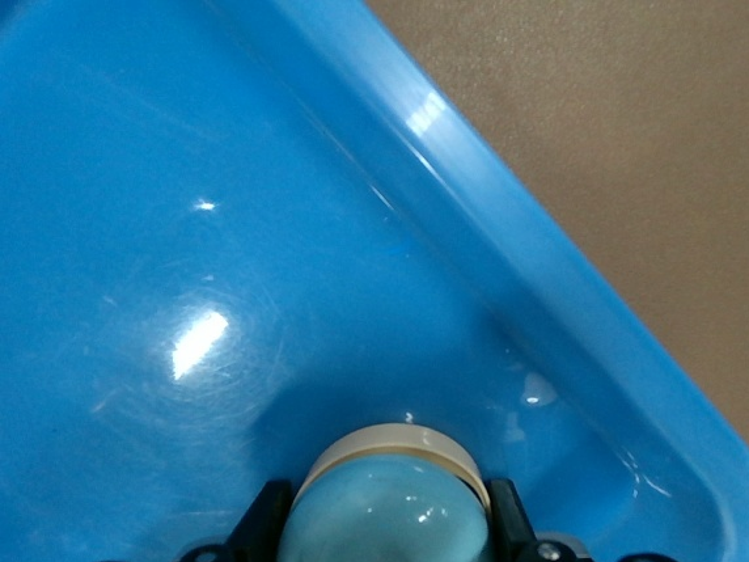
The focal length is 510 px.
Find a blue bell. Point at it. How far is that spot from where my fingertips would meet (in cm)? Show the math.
Where the fingertips would meet: pixel (388, 501), depth ≈ 16.4 cm
Blue bell: pixel (388, 545), depth ≈ 12.0 cm
Ahead = object depth - fingertip depth = 12.0 - 16.4 = -4.4 cm
Right of the fingertips ≈ 0.3 cm
Down from the fingertips ≈ -0.5 cm
Total distance = √(ahead² + right² + down²) = √((-4.4)² + 0.3² + (-0.5)²) = 4.4 cm
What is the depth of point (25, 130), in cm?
13.1
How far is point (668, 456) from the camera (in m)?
0.12
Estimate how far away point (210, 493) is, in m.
0.15
